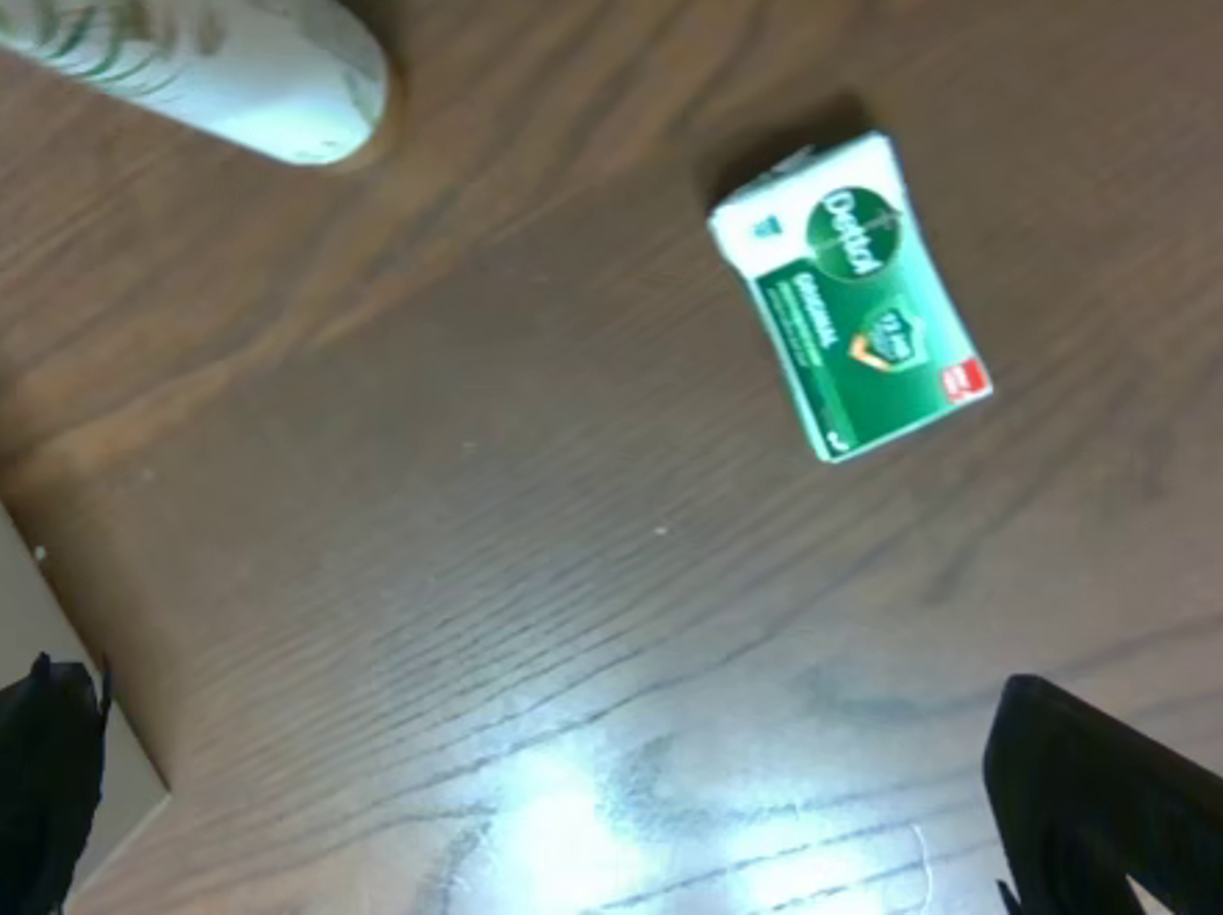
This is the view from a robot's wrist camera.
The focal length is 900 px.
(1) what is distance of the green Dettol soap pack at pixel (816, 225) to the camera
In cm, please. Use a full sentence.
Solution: In camera coordinates, the green Dettol soap pack at pixel (816, 225) has a depth of 26.6 cm.
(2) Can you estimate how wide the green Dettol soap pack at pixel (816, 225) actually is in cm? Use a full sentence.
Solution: Width-wise, the green Dettol soap pack at pixel (816, 225) comes in at 5.0 cm.
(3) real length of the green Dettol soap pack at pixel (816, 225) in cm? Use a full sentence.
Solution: The real-world length of the green Dettol soap pack at pixel (816, 225) comes to approximately 8.8 cm.
